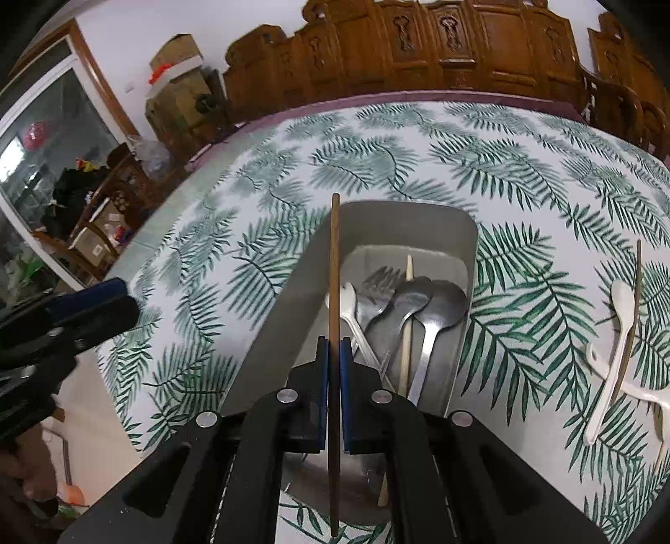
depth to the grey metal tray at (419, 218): 0.197 meters
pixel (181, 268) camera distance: 0.355 meters
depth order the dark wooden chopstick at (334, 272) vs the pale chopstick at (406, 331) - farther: the pale chopstick
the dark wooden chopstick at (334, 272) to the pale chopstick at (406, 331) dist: 0.072 meters
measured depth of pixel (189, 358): 0.240 meters
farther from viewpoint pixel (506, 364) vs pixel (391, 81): pixel (391, 81)
